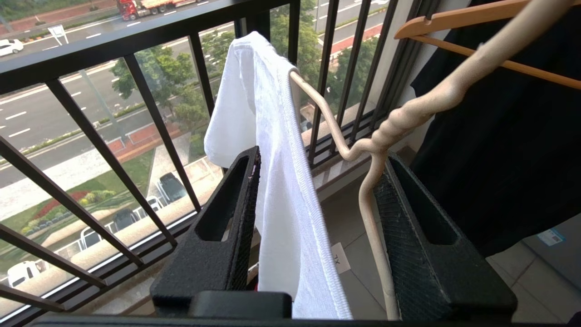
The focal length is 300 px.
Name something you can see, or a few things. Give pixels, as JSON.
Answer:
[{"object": "hanger", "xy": [400, 120]}]

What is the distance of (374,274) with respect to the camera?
149.7 centimetres
